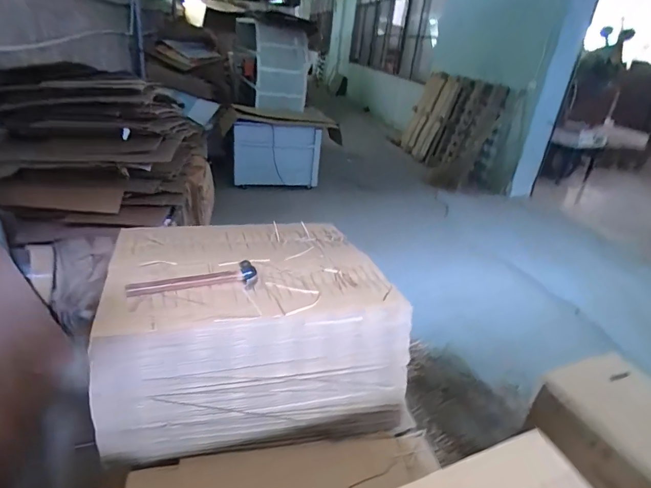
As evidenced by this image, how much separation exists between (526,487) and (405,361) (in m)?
0.35

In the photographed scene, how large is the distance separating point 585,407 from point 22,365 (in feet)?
5.60

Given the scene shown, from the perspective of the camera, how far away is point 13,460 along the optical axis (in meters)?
1.17

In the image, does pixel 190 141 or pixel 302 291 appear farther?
pixel 190 141

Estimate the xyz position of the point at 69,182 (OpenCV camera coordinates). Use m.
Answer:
(-1.089, -0.262, 1.742)

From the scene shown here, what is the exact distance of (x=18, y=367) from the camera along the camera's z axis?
49.88 inches

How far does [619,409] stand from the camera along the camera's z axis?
115.8cm

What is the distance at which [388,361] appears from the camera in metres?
0.84

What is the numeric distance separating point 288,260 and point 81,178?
132.1 centimetres

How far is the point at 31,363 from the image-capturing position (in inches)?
52.65

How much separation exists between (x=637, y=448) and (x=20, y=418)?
1.73m

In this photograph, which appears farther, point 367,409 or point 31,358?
point 31,358

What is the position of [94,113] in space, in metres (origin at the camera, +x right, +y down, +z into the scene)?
(-0.936, -0.531, 1.663)

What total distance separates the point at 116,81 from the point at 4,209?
0.67 meters

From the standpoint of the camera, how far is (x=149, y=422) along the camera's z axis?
0.73 m

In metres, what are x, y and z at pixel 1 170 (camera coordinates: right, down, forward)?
(-1.337, -0.305, 1.690)

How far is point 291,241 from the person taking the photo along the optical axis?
3.480 ft

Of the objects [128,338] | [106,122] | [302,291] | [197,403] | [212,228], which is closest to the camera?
[128,338]

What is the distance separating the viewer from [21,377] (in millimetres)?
1257

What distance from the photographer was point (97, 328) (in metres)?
0.66

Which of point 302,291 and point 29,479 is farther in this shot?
point 29,479

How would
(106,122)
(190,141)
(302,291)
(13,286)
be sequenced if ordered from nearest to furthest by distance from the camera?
(302,291) < (13,286) < (106,122) < (190,141)

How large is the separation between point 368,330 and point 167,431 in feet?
1.36
